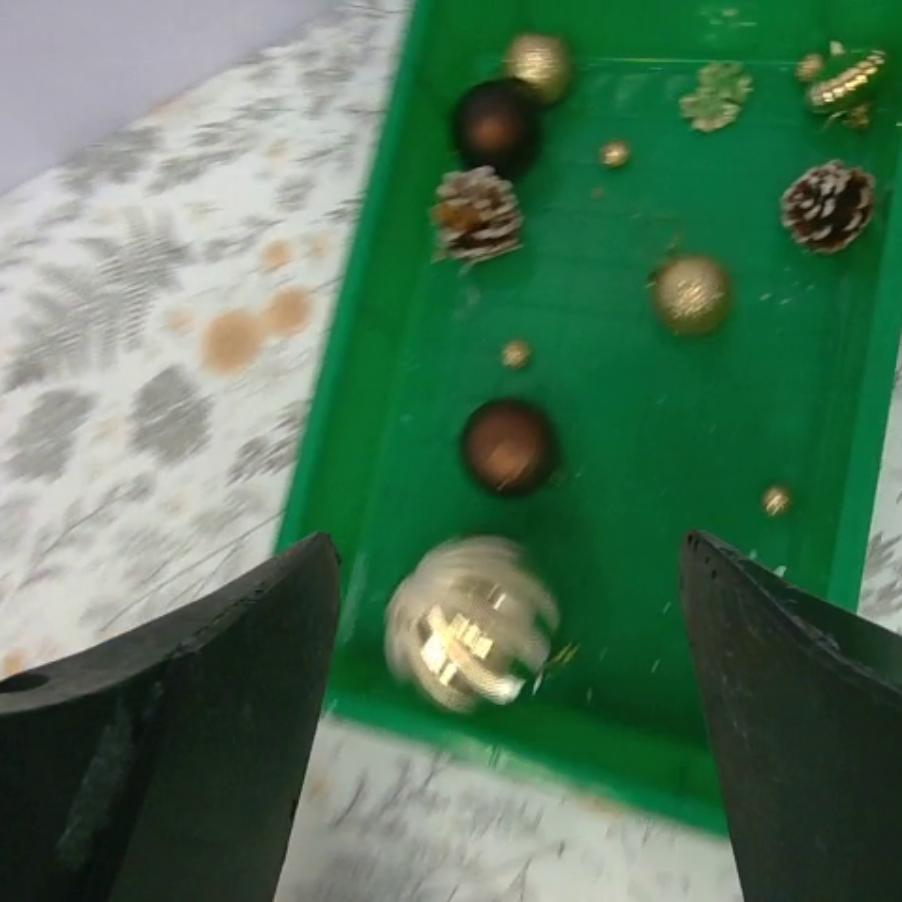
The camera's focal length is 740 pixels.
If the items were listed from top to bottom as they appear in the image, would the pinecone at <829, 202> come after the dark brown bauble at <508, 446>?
no
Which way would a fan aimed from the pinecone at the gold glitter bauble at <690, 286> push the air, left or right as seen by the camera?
left
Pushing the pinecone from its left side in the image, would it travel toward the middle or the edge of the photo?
the edge
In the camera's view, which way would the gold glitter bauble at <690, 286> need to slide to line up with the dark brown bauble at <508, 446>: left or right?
left
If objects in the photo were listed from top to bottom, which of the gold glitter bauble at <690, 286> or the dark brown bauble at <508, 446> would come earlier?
the gold glitter bauble
